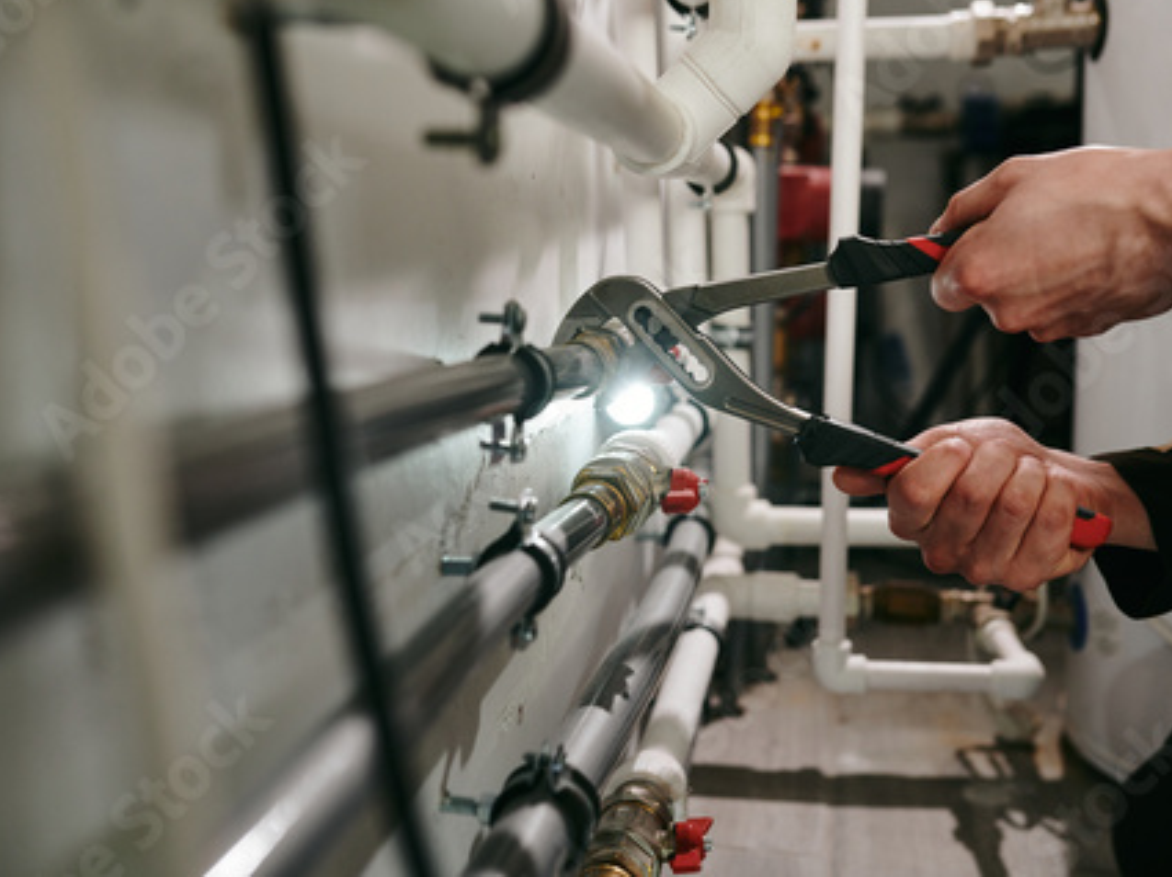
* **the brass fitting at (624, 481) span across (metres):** 0.05
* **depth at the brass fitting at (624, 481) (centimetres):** 73
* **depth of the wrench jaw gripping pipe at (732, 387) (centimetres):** 66
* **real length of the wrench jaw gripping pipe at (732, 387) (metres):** 0.29
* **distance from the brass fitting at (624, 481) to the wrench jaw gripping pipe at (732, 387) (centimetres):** 11
